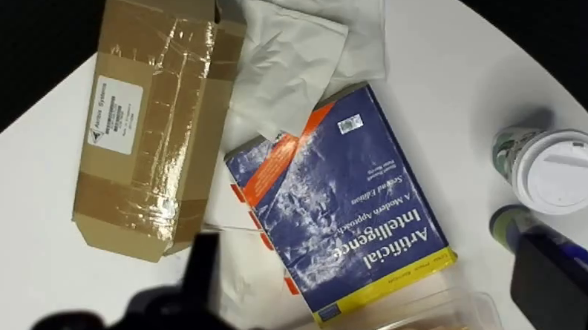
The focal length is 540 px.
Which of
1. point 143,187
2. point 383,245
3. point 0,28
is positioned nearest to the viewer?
point 143,187

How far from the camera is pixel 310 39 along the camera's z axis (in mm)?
606

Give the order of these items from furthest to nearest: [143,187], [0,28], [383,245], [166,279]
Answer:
[0,28]
[166,279]
[383,245]
[143,187]

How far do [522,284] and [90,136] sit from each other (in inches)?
20.47

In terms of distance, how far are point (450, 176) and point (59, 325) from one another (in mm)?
626

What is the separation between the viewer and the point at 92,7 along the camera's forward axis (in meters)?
1.351

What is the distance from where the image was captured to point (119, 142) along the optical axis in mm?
588

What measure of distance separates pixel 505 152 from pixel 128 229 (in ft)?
1.412

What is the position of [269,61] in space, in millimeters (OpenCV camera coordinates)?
(-28, -115, 609)

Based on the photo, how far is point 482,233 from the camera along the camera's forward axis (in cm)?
70.2

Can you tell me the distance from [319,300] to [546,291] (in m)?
0.533

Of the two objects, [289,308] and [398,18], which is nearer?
[398,18]

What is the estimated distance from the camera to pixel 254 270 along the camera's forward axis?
0.691 metres

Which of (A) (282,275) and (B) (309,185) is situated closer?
(B) (309,185)

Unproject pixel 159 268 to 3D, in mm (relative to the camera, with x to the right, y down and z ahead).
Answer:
(-173, 132, 683)

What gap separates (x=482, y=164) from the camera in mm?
680

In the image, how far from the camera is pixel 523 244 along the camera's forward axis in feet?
0.525

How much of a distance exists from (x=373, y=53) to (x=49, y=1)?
3.390ft

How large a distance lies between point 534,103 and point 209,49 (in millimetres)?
387

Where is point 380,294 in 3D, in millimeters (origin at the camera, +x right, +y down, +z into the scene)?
(104, 157, 659)

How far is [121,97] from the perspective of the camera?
580 mm

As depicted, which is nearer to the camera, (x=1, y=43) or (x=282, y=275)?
(x=282, y=275)

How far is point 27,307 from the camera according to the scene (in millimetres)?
684
